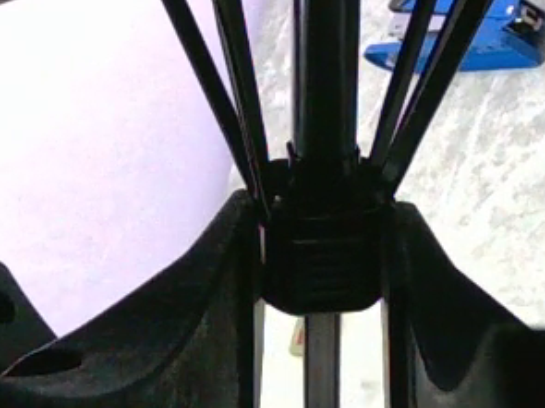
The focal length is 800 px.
Prompt: I need the actual distance from point (x=250, y=338) to point (x=407, y=261), not the on-screen one.
Response: 3.6 centimetres

Prompt: Which of the two, point (x=407, y=261) or point (x=89, y=281), is further from the camera?
Response: point (x=89, y=281)

Prompt: Pick the farther one: point (x=98, y=183) or point (x=250, y=338).
Response: point (x=98, y=183)

Prompt: From this vantage point, how far off is point (x=124, y=15)?
Response: 80.3 centimetres

Prompt: Range to point (x=167, y=139)?
Response: 81.0 centimetres

Prompt: Where along the depth axis is point (x=28, y=154), counting from the camera?
Response: 75.1 centimetres

Prompt: Could you work out the distance between point (x=124, y=15) and point (x=98, y=183)?
Response: 17.0 centimetres

